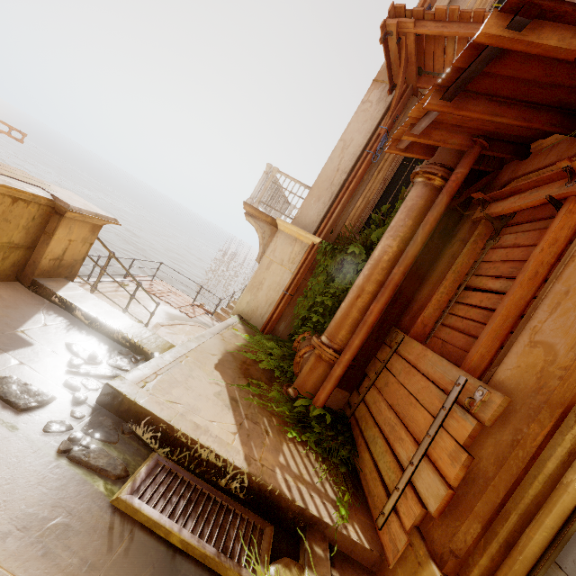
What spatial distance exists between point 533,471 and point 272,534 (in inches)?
72.6

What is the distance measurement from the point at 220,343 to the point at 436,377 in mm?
3106

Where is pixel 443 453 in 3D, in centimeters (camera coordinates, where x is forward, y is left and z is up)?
(232, -125, -133)

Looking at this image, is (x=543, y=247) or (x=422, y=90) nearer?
(x=543, y=247)

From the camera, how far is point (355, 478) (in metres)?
3.10

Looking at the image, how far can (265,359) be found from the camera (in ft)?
16.5

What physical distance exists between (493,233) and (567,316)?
201cm

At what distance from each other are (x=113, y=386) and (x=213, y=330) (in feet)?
8.35

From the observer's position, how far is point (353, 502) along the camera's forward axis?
2746 millimetres

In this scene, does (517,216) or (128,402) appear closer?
(128,402)

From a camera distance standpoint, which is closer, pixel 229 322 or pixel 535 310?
pixel 535 310

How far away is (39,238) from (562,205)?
5543 mm

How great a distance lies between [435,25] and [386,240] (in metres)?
3.93

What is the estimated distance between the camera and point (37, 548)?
1.42 metres

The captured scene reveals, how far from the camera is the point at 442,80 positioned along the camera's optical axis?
2.70 m

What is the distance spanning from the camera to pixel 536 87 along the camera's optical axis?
2592 mm

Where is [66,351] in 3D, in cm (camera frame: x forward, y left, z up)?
(282, 217, -62)

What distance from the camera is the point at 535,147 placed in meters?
3.49

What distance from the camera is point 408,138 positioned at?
3580 mm

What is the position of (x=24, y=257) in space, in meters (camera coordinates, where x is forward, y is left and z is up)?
(3.40, 3.11, 0.36)

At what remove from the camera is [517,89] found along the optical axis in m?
2.65

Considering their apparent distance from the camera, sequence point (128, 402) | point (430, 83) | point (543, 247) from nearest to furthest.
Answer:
point (128, 402), point (543, 247), point (430, 83)

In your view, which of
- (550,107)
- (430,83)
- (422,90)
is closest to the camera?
(550,107)
